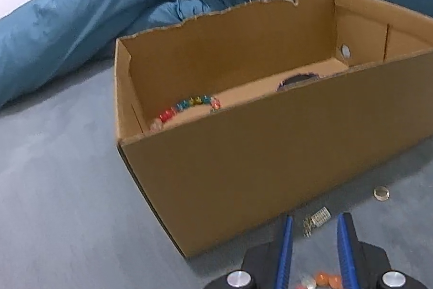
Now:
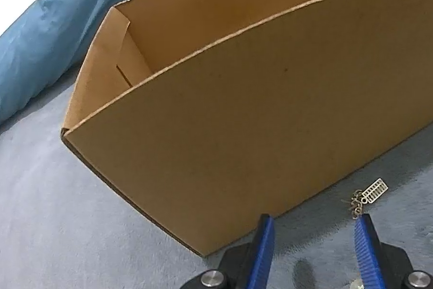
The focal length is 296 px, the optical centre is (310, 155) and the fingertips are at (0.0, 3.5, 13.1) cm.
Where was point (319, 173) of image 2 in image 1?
[282, 200]
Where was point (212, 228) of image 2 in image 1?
[200, 235]
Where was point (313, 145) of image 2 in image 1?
[280, 179]
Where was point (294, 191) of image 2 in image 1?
[263, 213]
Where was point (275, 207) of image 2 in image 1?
[248, 224]
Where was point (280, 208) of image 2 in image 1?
[251, 225]
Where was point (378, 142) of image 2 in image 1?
[325, 181]
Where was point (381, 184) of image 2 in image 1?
[326, 212]
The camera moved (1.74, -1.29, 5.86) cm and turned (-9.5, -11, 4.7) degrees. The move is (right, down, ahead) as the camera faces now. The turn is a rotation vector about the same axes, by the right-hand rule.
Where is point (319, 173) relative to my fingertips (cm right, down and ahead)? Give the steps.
Match in image 1: (282, 200)
Lens distortion: small
Corrected for the turn = (282, 200) rotated by (9.5, 11, -4.7) degrees = (341, 150)
Disparity in y = 150 − 173 = -23 px
Pixels from centre = 150 − 155 = -5 px
Depth = (focal length × move down − pixels from centre × move ahead) ÷ disparity = (296 × (-1.29) − (-5) × 5.86) ÷ (-23) = (-381.84 − (-29.3)) ÷ (-23) = -352.54 ÷ (-23) = 15.3 cm
Right of the camera = (x − centre x) × depth ÷ focal length = (319 − 310) × 15.3 ÷ 296 = 0.5 cm
Down from the camera = (y − centre y) × depth ÷ focal length = (173 − 155) × 15.3 ÷ 296 = 0.9 cm
Offset = (right, down, depth) − fingertips = (0.5, 0.9, 15.3) − (0.0, 3.5, 13.1) = (0.5, -2.6, 2.2) cm
Is that point where the fingertips would close? no
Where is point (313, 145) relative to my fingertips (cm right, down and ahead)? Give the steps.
Match in image 1: (280, 179)
Lens distortion: small
Corrected for the turn = (280, 179) rotated by (9.5, 11, -4.7) degrees = (337, 130)
Disparity in x = 337 − 313 = 24 px
Pixels from centre = 337 − 310 = 27 px
Depth = (focal length × move right − pixels from centre × move ahead) ÷ disparity = (296 × 1.74 − 27 × 5.86) ÷ 24 = (515.04 − 158.22) ÷ 24 = 356.82 ÷ 24 = 14.9 cm
Right of the camera = (x − centre x) × depth ÷ focal length = (313 − 310) × 14.9 ÷ 296 = 0.2 cm
Down from the camera = (y − centre y) × depth ÷ focal length = (145 − 155) × 14.9 ÷ 296 = -0.5 cm
Offset = (right, down, depth) − fingertips = (0.2, -0.5, 14.9) − (0.0, 3.5, 13.1) = (0.2, -4.0, 1.8) cm
Is that point where the fingertips would close? no
